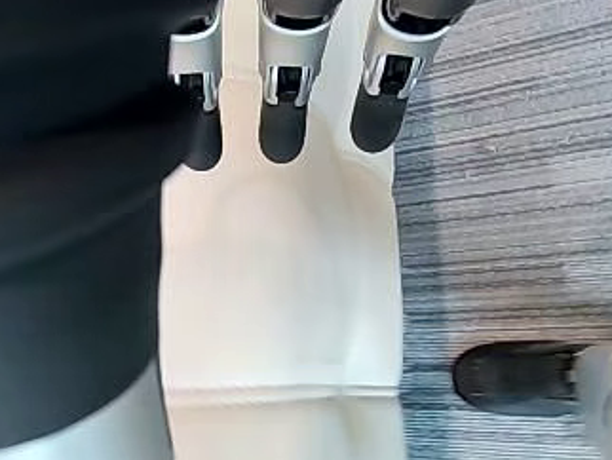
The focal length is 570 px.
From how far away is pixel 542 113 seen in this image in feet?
1.88

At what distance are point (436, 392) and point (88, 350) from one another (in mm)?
561

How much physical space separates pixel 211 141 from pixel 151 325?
0.10 meters

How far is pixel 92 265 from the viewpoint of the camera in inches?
2.41

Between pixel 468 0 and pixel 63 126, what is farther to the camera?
pixel 468 0

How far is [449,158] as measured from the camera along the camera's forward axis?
600 mm

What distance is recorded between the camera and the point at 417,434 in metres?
0.59

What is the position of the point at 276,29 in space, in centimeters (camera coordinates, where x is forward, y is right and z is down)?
(13.4, -0.7, -4.7)

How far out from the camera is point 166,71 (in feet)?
0.20

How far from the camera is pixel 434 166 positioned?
606mm

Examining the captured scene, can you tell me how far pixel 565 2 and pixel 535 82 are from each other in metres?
0.08

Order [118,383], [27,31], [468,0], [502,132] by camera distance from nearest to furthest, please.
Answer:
[27,31] < [118,383] < [468,0] < [502,132]

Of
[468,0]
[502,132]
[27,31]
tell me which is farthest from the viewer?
[502,132]

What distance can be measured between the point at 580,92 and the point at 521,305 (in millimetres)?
207

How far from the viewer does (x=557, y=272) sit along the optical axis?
0.55 m

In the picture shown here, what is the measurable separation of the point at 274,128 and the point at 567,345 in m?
0.45

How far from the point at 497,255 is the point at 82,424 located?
0.55m

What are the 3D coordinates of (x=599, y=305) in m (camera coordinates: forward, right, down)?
(0.539, 0.256, 0.065)

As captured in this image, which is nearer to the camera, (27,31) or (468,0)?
(27,31)

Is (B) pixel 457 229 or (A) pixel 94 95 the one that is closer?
(A) pixel 94 95

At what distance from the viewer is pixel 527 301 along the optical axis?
560 millimetres

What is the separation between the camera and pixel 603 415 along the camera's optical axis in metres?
0.39

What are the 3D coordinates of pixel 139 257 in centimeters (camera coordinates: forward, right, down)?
(6.7, -2.0, 0.3)
